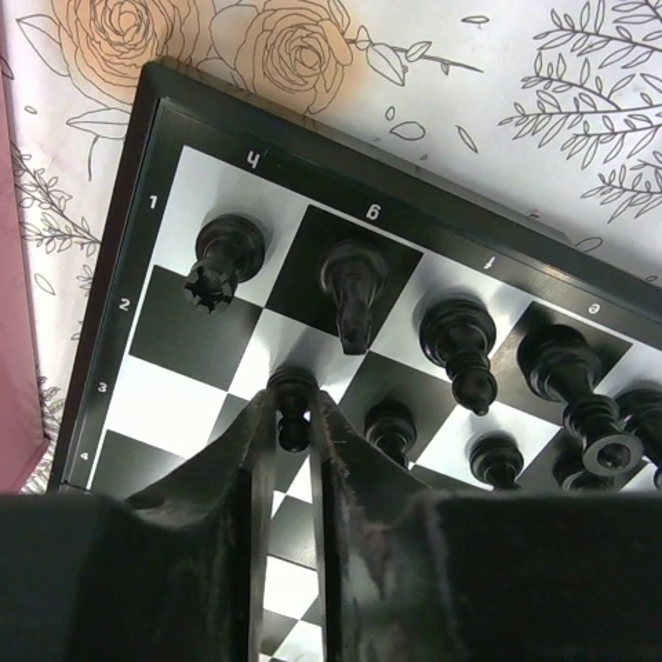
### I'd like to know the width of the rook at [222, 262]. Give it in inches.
0.6 in.

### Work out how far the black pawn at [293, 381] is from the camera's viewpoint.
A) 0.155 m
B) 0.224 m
A

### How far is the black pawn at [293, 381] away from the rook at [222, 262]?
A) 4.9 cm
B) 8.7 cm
A

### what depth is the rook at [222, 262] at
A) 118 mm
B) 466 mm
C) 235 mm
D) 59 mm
A

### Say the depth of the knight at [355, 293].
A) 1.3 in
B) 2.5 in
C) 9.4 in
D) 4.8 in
D

